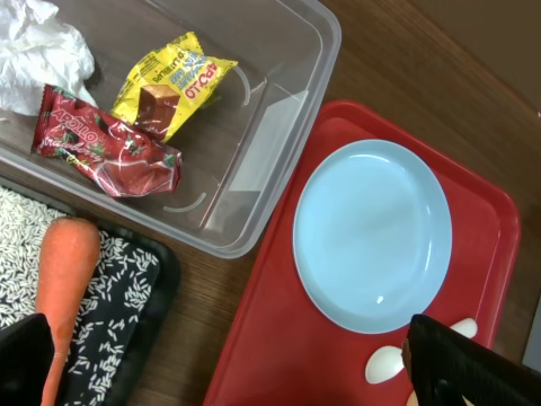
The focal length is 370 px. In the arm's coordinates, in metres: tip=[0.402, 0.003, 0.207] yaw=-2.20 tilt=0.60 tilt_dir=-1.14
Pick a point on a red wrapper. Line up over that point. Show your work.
Red wrapper: pixel (132, 164)
Going straight down, the gripper lands at: (147, 259)
Gap right in the image ≈ -0.016 m
Gap up in the image ≈ 0.071 m
Image right, in the arm's axes = (cos(yaw), sin(yaw)) = (cos(-2.20), sin(-2.20)) = (-0.589, -0.808)
Image up, in the arm's axes = (-sin(yaw), cos(yaw)) = (0.808, -0.589)
Move = gap right × image right + gap up × image up = -0.016 × (-0.589, -0.808) + 0.071 × (0.808, -0.589) = (0.067, -0.029) m
New position = tip + move = (0.402, 0.003) + (0.067, -0.029) = (0.469, -0.026) m
Distance to move = √(0.067² + (-0.029)²) = 0.073 m
Already lined up (within 0.02 m)? 0.073 ≥ 0.02, so no
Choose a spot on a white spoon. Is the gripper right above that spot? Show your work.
White spoon: pixel (384, 365)
Going straight down, the gripper lands at: (147, 259)
Gap right in the image ≈ 0.229 m
Gap up in the image ≈ -0.109 m
Image right, in the arm's axes = (cos(yaw), sin(yaw)) = (cos(-2.20), sin(-2.20)) = (-0.589, -0.808)
Image up, in the arm's axes = (-sin(yaw), cos(yaw)) = (0.808, -0.589)
Move = gap right × image right + gap up × image up = 0.229 × (-0.589, -0.808) + (-0.109) × (0.808, -0.589) = (-0.223, -0.121) m
New position = tip + move = (0.402, 0.003) + (-0.223, -0.121) = (0.179, -0.118) m
Distance to move = √((-0.223)² + (-0.121)²) = 0.254 m
Lined up (within 0.02 m)? 0.254 ≥ 0.02, so no
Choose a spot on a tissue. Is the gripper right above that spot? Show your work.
Tissue: pixel (32, 46)
Going straight down, the gripper lands at: (147, 259)
Gap right in the image ≈ -0.084 m
Gap up in the image ≈ 0.148 m
Image right, in the arm's axes = (cos(yaw), sin(yaw)) = (cos(-2.20), sin(-2.20)) = (-0.589, -0.808)
Image up, in the arm's axes = (-sin(yaw), cos(yaw)) = (0.808, -0.589)
Move = gap right × image right + gap up × image up = -0.084 × (-0.589, -0.808) + 0.148 × (0.808, -0.589) = (0.169, -0.019) m
New position = tip + move = (0.402, 0.003) + (0.169, -0.019) = (0.571, -0.016) m
Distance to move = √(0.169² + (-0.019)²) = 0.170 m
Lined up (within 0.02 m)? 0.170 ≥ 0.02, so no
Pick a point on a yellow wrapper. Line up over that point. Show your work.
Yellow wrapper: pixel (177, 74)
Going straight down, the gripper lands at: (147, 259)
Gap right in the image ≈ 0.016 m
Gap up in the image ≈ 0.141 m
Image right, in the arm's axes = (cos(yaw), sin(yaw)) = (cos(-2.20), sin(-2.20)) = (-0.589, -0.808)
Image up, in the arm's axes = (-sin(yaw), cos(yaw)) = (0.808, -0.589)
Move = gap right × image right + gap up × image up = 0.016 × (-0.589, -0.808) + 0.141 × (0.808, -0.589) = (0.105, -0.096) m
New position = tip + move = (0.402, 0.003) + (0.105, -0.096) = (0.507, -0.093) m
Distance to move = √(0.105² + (-0.096)²) = 0.142 m
Already lined up (within 0.02 m)? 0.142 ≥ 0.02, so no
